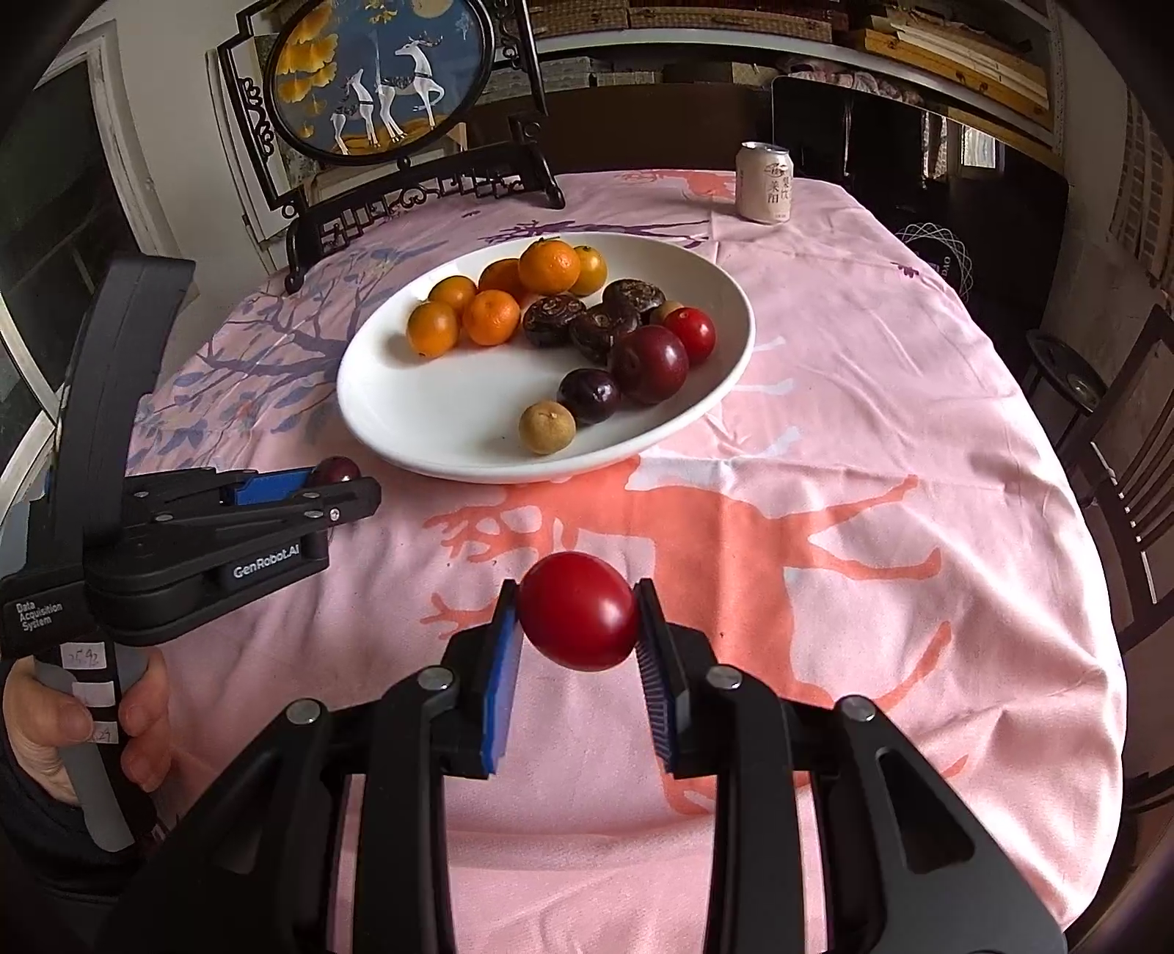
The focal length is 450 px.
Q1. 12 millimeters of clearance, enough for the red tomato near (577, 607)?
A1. No

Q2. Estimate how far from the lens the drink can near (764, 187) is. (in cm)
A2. 37.8 centimeters

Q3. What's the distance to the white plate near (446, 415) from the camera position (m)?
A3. 0.248 meters

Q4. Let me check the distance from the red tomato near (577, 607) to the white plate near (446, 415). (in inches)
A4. 7.0 inches

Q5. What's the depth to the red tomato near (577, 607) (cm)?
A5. 10.2 centimeters

